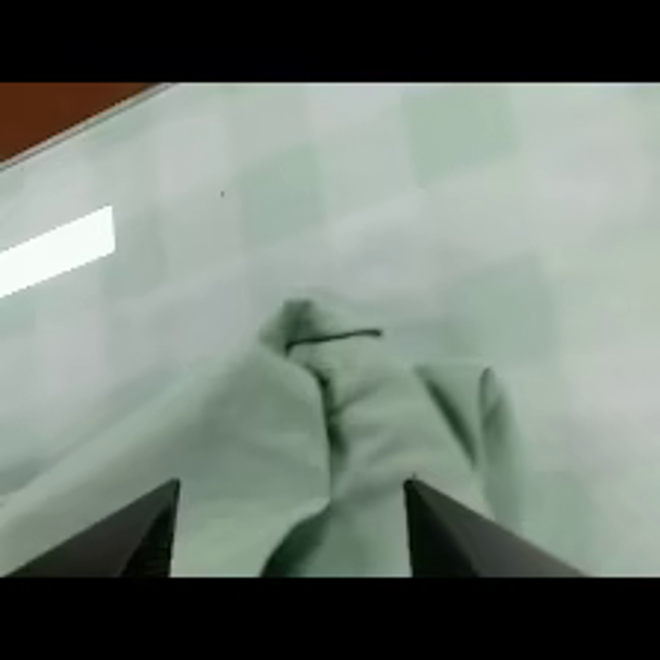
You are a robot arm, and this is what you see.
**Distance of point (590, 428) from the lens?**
23.6 centimetres from the camera.

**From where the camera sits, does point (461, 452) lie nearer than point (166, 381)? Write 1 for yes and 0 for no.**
1

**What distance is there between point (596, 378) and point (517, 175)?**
Close to 8.5 centimetres.

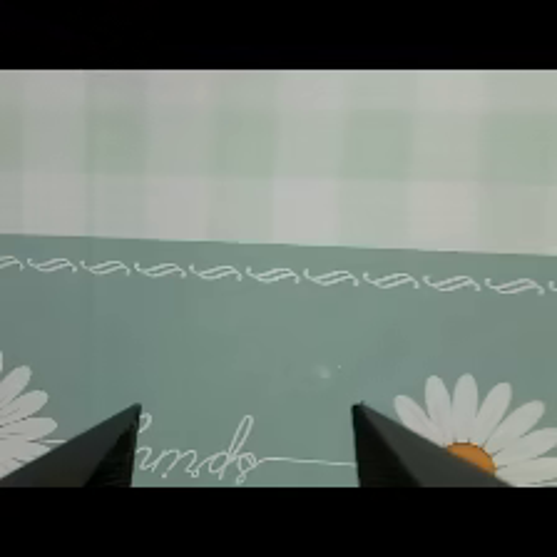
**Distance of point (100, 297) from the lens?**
36.9 centimetres from the camera.

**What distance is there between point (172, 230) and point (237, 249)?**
Close to 4.3 centimetres.

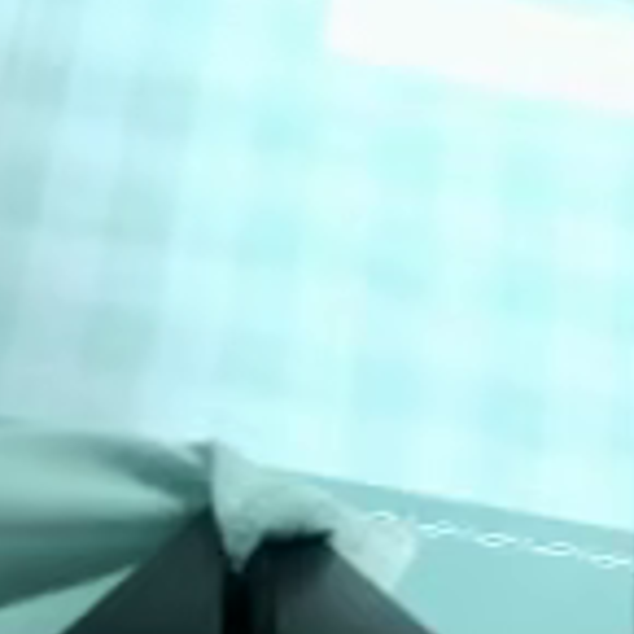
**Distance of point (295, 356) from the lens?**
59.5 centimetres from the camera.

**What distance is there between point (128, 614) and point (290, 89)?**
Close to 54.4 centimetres.

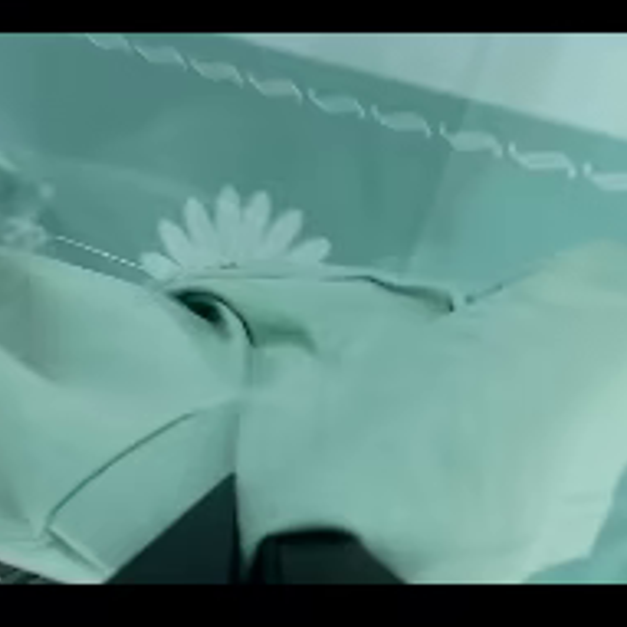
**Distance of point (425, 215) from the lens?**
39.3 centimetres from the camera.

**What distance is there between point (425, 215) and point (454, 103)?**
Close to 5.6 centimetres.

